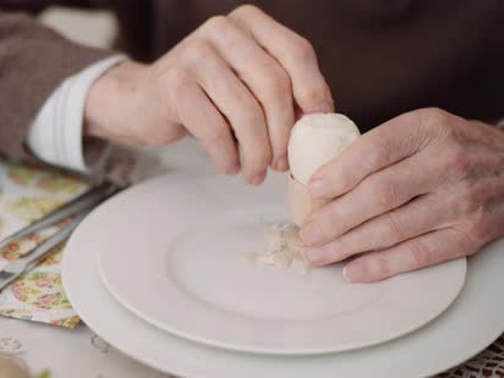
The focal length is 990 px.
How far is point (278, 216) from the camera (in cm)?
61.9
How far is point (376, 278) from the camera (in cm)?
53.2
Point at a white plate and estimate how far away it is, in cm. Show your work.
Location: (239, 295)
Edges: (93, 218), (435, 316)
Span in pixels = √((435 - 93)² + (316 - 218)²) = 356 px
True span ≈ 19.0 cm
Distance = focal length · true span / span in pixels = 990 · 19.0 / 356 = 52.8 cm
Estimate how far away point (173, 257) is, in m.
0.57
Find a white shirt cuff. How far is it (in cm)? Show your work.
Location: (66, 120)
Edges: (47, 162), (104, 58)
Span in pixels = √((104 - 47)² + (162 - 58)²) = 119 px
True span ≈ 8.3 cm
Distance = focal length · true span / span in pixels = 990 · 8.3 / 119 = 69.1 cm
